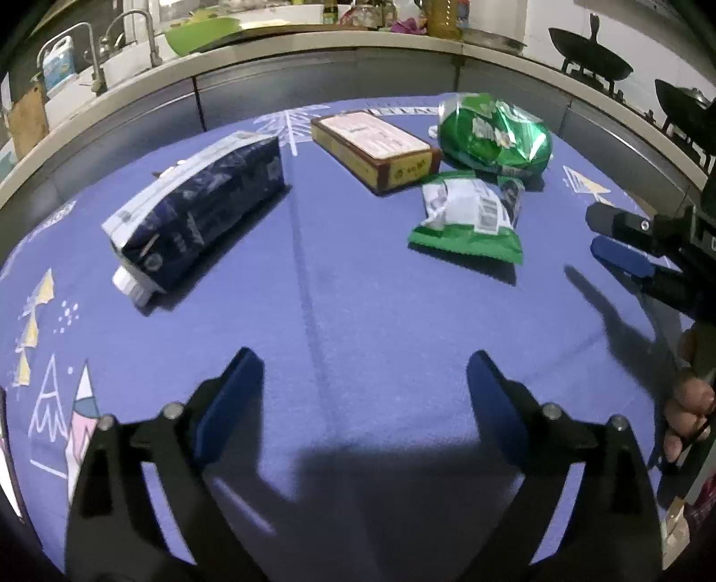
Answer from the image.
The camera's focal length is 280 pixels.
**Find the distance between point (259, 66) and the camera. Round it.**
16 in

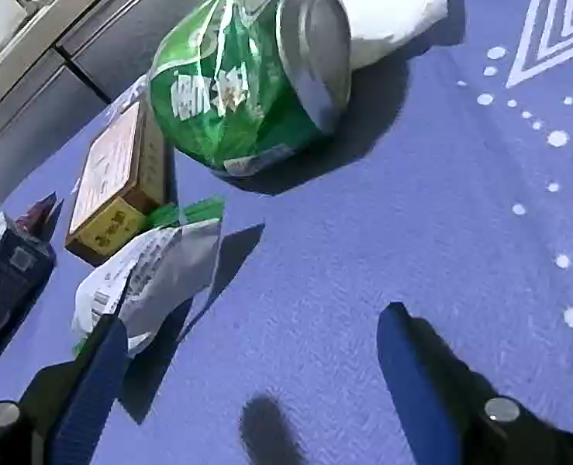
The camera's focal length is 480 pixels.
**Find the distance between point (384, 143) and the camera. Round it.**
7 in

